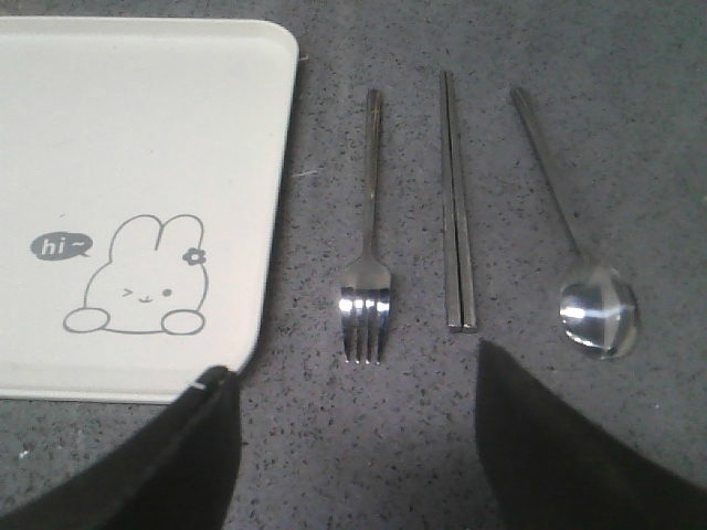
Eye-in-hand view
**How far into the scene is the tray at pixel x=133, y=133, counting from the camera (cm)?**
~33 cm

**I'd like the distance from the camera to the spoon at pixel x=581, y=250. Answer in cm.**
~28 cm

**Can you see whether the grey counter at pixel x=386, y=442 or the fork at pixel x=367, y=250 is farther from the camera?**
The fork

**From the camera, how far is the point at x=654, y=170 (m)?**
~0.31 m

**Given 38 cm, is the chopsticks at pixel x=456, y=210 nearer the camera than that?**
Yep

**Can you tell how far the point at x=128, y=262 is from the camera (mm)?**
~281 mm

